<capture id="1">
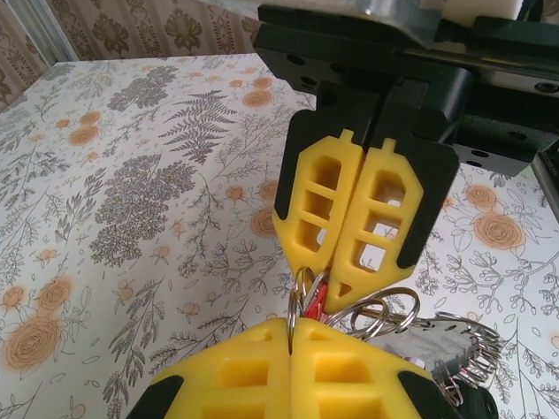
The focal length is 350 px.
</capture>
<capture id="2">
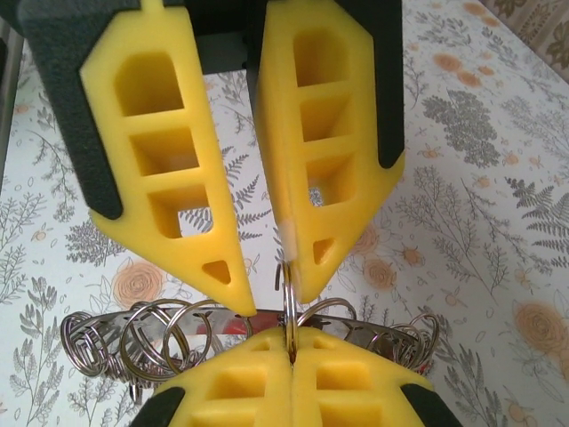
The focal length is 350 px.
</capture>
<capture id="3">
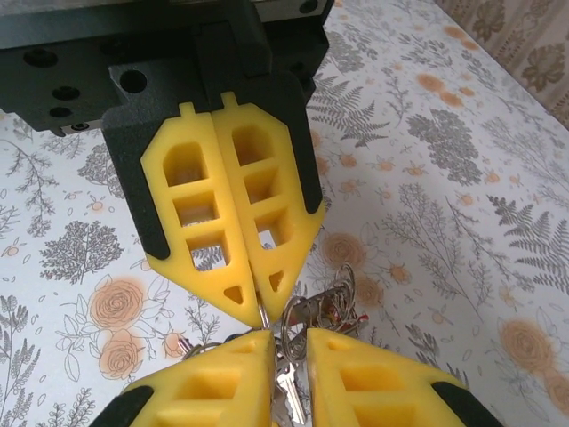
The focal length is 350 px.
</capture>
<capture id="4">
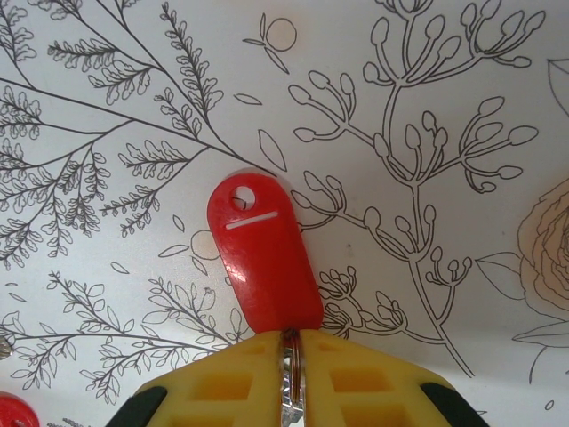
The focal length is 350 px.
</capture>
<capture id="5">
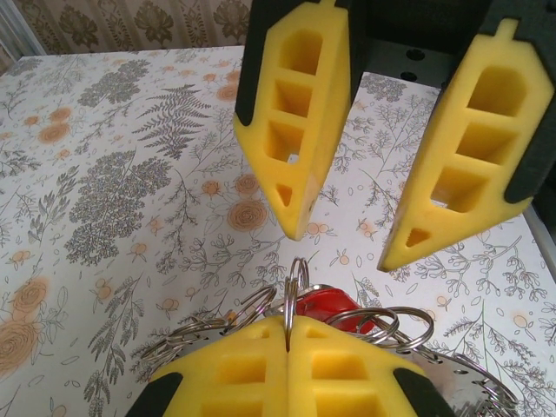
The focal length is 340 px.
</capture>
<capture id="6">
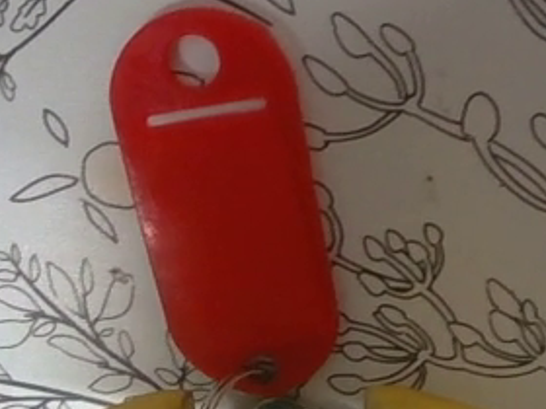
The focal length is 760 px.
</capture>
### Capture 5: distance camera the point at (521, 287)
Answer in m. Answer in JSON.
{"value_m": 0.263}

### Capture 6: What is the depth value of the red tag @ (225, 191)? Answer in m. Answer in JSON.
{"value_m": 0.091}

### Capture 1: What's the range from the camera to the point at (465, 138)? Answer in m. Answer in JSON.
{"value_m": 0.131}

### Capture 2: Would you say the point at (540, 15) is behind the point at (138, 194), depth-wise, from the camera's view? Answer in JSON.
{"value": true}

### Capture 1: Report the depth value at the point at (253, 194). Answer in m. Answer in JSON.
{"value_m": 0.358}

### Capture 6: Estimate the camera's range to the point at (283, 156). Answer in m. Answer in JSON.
{"value_m": 0.088}

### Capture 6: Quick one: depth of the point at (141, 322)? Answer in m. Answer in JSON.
{"value_m": 0.101}

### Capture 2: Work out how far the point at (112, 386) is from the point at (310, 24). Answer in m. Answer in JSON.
{"value_m": 0.270}

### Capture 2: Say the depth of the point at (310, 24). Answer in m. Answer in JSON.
{"value_m": 0.064}

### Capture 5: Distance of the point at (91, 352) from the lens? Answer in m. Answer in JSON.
{"value_m": 0.259}

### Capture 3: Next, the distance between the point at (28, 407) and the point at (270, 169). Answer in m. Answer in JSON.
{"value_m": 0.250}

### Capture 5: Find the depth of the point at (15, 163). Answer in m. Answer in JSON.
{"value_m": 0.408}

